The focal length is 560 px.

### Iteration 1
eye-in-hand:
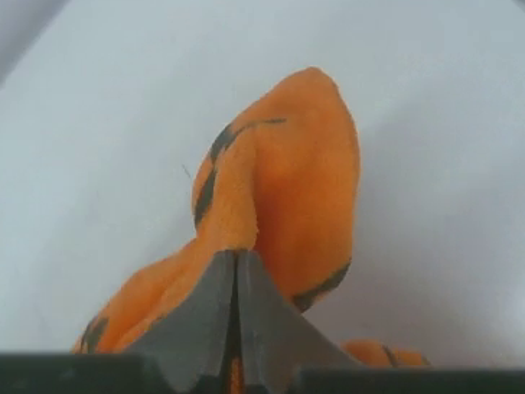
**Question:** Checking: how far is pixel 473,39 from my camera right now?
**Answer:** 43 cm

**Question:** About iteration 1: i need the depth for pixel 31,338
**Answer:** 58 cm

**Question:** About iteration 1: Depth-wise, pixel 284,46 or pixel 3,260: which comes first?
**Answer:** Pixel 284,46


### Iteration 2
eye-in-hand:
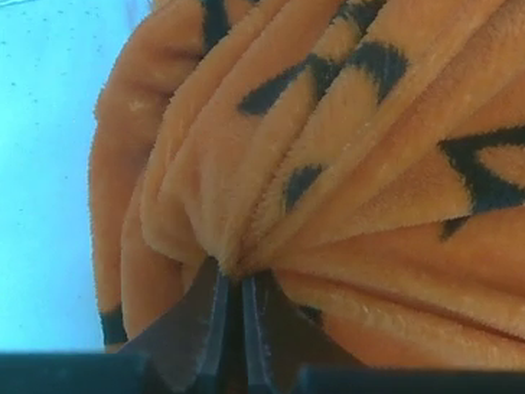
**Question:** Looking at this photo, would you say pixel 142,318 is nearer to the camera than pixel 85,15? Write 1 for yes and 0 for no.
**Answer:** 1

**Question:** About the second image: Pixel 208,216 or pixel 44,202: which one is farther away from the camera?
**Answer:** Pixel 44,202


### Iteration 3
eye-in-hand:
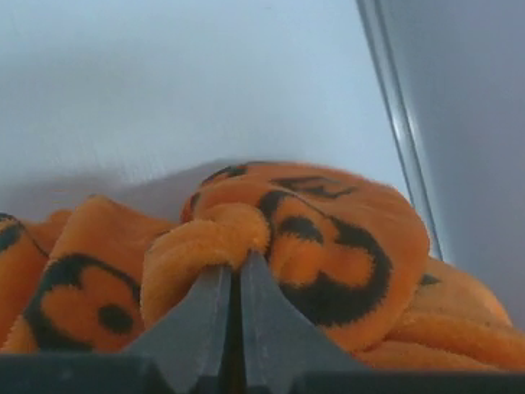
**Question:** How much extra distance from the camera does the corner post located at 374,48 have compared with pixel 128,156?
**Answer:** 9 cm

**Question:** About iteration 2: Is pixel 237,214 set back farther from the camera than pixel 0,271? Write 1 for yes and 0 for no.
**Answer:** 0

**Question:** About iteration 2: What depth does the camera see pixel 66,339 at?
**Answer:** 39 cm

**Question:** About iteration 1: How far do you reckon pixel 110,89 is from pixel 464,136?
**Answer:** 35 cm

